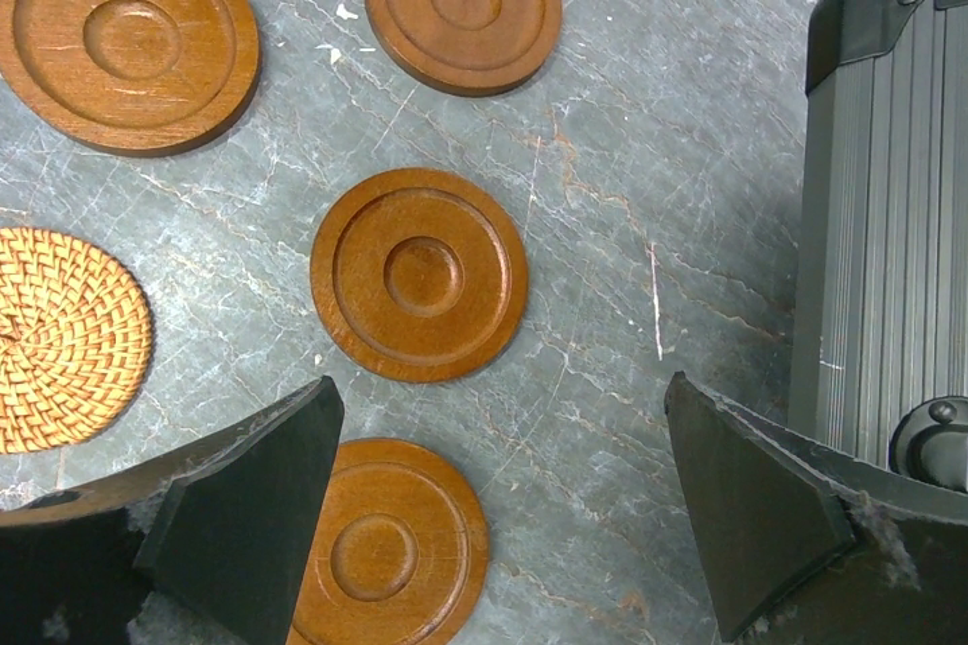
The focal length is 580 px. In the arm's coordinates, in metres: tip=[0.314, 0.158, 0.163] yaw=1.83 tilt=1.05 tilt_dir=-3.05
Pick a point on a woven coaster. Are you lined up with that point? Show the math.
Woven coaster: pixel (46, 317)
Going straight down, the gripper lands at: (420, 399)
Error right in the image ≈ -0.164 m
Error up in the image ≈ 0.034 m
Image right, in the arm's axes = (cos(yaw), sin(yaw)) = (cos(1.83), sin(1.83)) = (-0.256, 0.967)
Image up, in the arm's axes = (-sin(yaw), cos(yaw)) = (-0.967, -0.256)
Move = error right * image right + error up * image up = -0.164 * (-0.256, 0.967) + 0.034 * (-0.967, -0.256) = (0.009, -0.167) m
Target = tip + move = (0.314, 0.158) + (0.009, -0.167) = (0.323, -0.009) m
Distance to move = sqrt(0.009^2 + (-0.167)^2) = 0.167 m
Lined up (within 0.02 m)? 0.167 >= 0.02, so no
